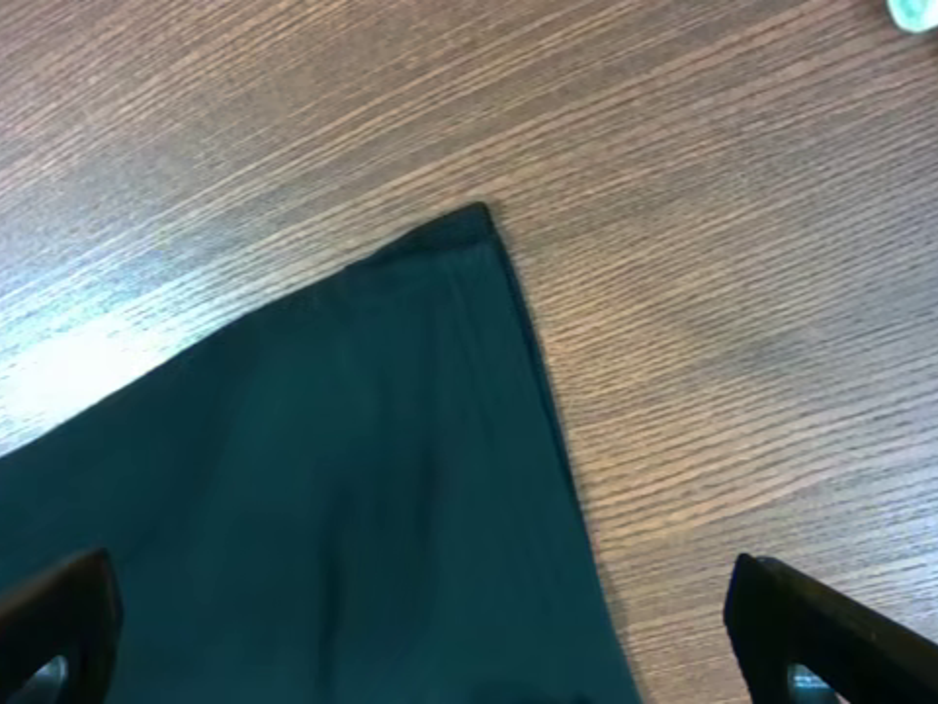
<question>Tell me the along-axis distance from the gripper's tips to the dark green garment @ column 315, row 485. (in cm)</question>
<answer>12.0 cm</answer>
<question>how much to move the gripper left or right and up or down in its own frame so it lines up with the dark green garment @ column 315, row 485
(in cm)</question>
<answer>4.5 cm to the left / 7.1 cm down</answer>
